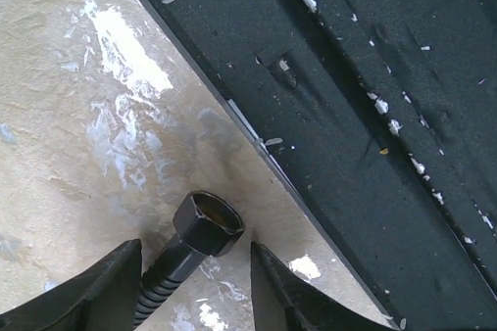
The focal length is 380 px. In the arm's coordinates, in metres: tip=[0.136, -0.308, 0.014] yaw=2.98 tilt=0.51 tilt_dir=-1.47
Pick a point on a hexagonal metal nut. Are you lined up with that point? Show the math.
Hexagonal metal nut: pixel (206, 223)
Spot straight below the gripper: (194, 251)
Error right in the image: about 0.007 m
Error up in the image: about 0.019 m
Image right, in the arm's axes = (cos(yaw), sin(yaw)) = (cos(2.98), sin(2.98)) = (-0.987, 0.161)
Image up, in the arm's axes = (-sin(yaw), cos(yaw)) = (-0.161, -0.987)
Move = error right * image right + error up * image up = 0.007 * (-0.987, 0.161) + 0.019 * (-0.161, -0.987) = (-0.010, -0.018) m
New position = tip + move = (0.136, -0.308) + (-0.010, -0.018) = (0.126, -0.326) m
Length of the move = sqrt((-0.010)^2 + (-0.018)^2) = 0.021 m
Lined up (within 0.02 m)? 0.021 >= 0.02, so no
